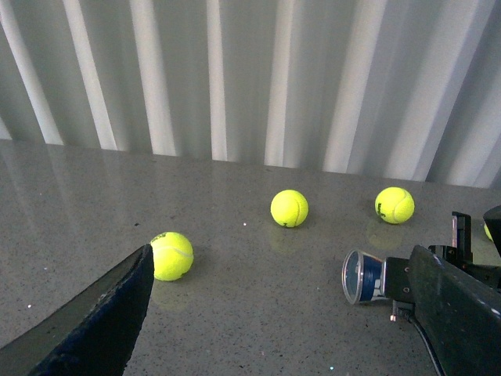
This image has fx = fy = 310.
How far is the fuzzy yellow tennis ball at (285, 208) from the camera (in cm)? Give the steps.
True size ≈ 6.6 cm
Opposite edges: (270, 208), (308, 208)
Size in pixels = 308 − 270 = 38 px
Distance = focal length × true size / size in pixels = 310 × 6.6 / 38 = 53.8 cm
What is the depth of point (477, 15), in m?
0.550
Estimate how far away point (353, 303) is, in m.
0.411
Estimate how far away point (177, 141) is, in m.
0.785
